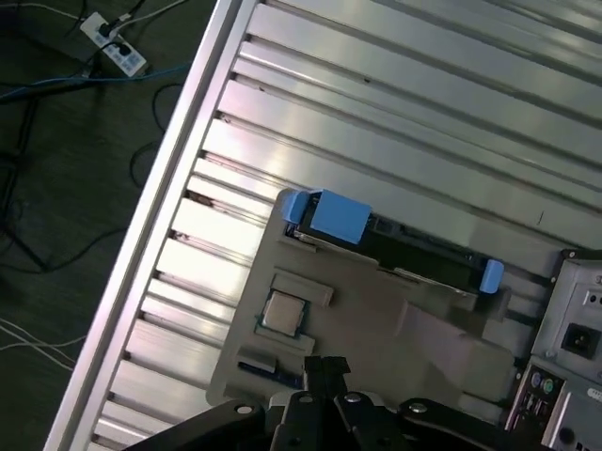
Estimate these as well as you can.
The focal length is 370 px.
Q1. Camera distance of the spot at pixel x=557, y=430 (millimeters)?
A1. The distance between the lens and the spot at pixel x=557, y=430 is 278 mm.

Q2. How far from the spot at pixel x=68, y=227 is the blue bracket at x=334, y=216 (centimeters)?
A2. The actual distance between the blue bracket at x=334, y=216 and the spot at pixel x=68, y=227 is close to 124.9 cm.

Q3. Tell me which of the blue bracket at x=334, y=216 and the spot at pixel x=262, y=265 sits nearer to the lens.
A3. Between the spot at pixel x=262, y=265 and the blue bracket at x=334, y=216, the nearer to the camera turns out to be the blue bracket at x=334, y=216.

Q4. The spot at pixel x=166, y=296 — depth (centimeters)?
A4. Relative to the camera, the spot at pixel x=166, y=296 sits at a depth of 34.5 cm.

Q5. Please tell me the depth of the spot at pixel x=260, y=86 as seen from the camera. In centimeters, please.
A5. In this image, the depth of the spot at pixel x=260, y=86 is roughly 35.7 cm.

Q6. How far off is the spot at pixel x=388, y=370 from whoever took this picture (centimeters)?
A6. From the viewpoint of this photo, the spot at pixel x=388, y=370 is 33.4 cm away.

